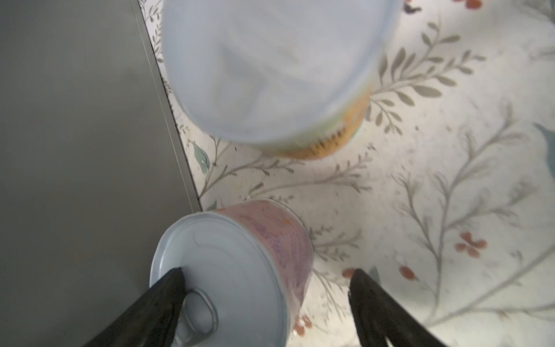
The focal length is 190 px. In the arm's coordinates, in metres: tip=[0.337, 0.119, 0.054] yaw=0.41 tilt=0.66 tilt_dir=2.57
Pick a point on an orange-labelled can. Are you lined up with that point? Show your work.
Orange-labelled can: at (270, 66)
Going straight down, the gripper lands at: (265, 280)
Gap right in the image: about 0.019 m
Gap up in the image: about 0.074 m
Image right, in the arm's axes = (cos(yaw), sin(yaw)) = (cos(0.41), sin(0.41)) = (0.917, 0.399)
Image up, in the arm's axes = (-sin(yaw), cos(yaw)) = (-0.399, 0.917)
Move = gap right * image right + gap up * image up = 0.019 * (0.917, 0.399) + 0.074 * (-0.399, 0.917) = (-0.012, 0.075) m
New position = tip + move = (0.337, 0.119) + (-0.012, 0.075) = (0.325, 0.194) m
Length of the move = sqrt((-0.012)^2 + 0.075^2) = 0.076 m
Lined up (within 0.02 m)? 0.076 >= 0.02, so no
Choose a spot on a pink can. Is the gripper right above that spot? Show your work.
Pink can: at (228, 264)
Going straight down, the gripper lands at: (265, 280)
Gap right in the image: about -0.010 m
Gap up in the image: about 0.012 m
Image right, in the arm's axes = (cos(yaw), sin(yaw)) = (cos(0.41), sin(0.41)) = (0.917, 0.399)
Image up, in the arm's axes = (-sin(yaw), cos(yaw)) = (-0.399, 0.917)
Move = gap right * image right + gap up * image up = -0.010 * (0.917, 0.399) + 0.012 * (-0.399, 0.917) = (-0.014, 0.007) m
New position = tip + move = (0.337, 0.119) + (-0.014, 0.007) = (0.323, 0.126) m
Length of the move = sqrt((-0.014)^2 + 0.007^2) = 0.016 m
Lined up (within 0.02 m)? 0.016 < 0.02, so yes
